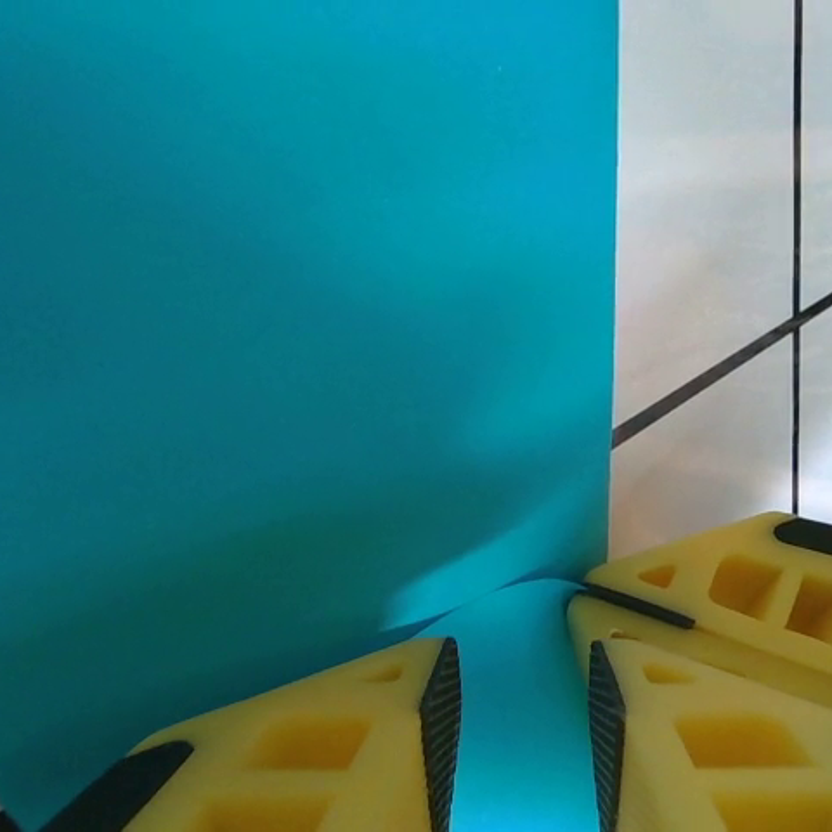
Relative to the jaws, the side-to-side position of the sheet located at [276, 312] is 3 cm left.
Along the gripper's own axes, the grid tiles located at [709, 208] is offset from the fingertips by 4 cm right, 5 cm up and 8 cm forward.
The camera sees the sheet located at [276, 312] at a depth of 8 cm.
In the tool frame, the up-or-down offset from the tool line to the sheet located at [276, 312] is 5 cm up.
